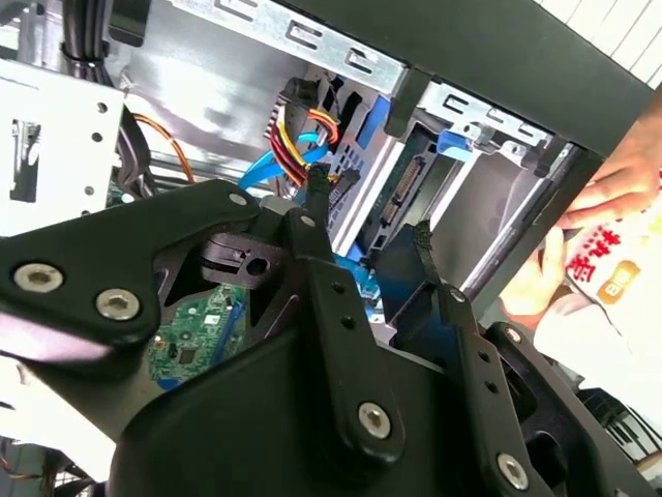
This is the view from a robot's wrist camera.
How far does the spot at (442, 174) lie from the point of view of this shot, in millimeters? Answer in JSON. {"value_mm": 204}
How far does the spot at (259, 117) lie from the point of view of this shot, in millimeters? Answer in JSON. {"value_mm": 312}
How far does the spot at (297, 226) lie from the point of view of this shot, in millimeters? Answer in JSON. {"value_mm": 114}
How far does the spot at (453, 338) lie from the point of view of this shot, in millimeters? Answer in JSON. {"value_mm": 99}
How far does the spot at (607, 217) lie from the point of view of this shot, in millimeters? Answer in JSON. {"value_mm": 424}
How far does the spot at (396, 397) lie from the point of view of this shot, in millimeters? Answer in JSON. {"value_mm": 79}
